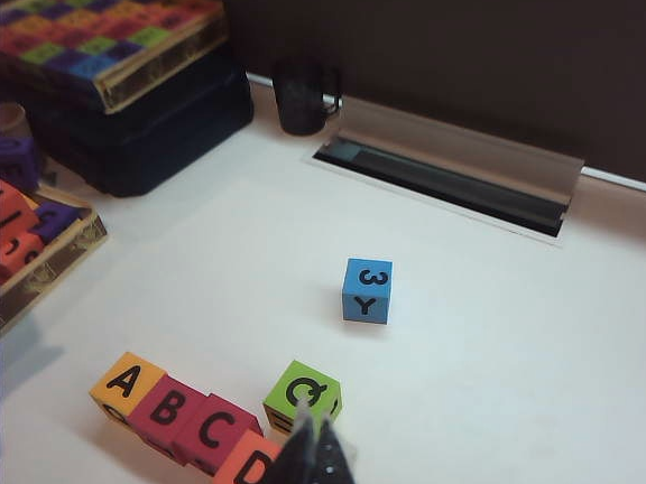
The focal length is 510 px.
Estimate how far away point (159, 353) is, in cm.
55.3
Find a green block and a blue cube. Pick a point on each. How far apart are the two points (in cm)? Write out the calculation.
Green block: at (46, 50), depth: about 72.4 cm
Blue cube: at (368, 279), depth: about 55.4 cm
Gap in the image plane: about 54.9 cm
Depth gap = 72.4 - 55.4 = 17.0 cm
Straight-line distance = sqrt(gap in the image plane^2 + depth gap^2) = sqrt(54.9^2 + 17.0^2) = 57.5 cm
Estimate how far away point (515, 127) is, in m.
0.722
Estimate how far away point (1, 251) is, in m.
0.587
